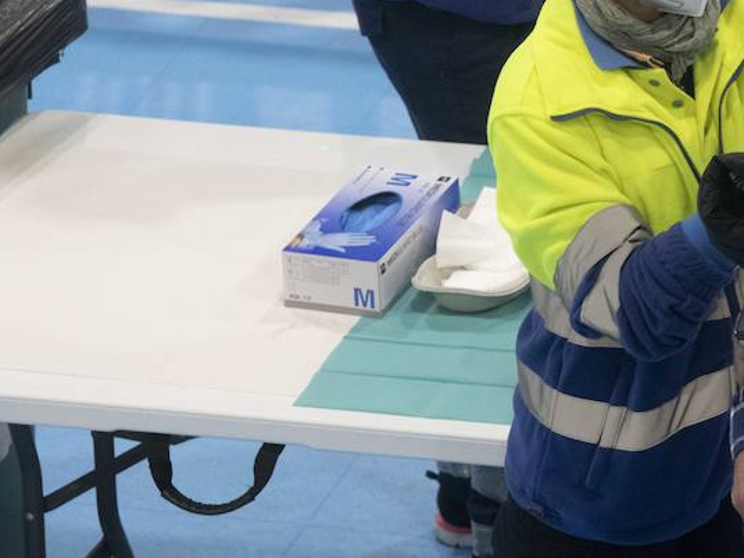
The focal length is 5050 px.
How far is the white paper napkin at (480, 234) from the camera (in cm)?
807.8
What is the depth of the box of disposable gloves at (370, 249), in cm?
800.8
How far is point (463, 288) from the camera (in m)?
7.984
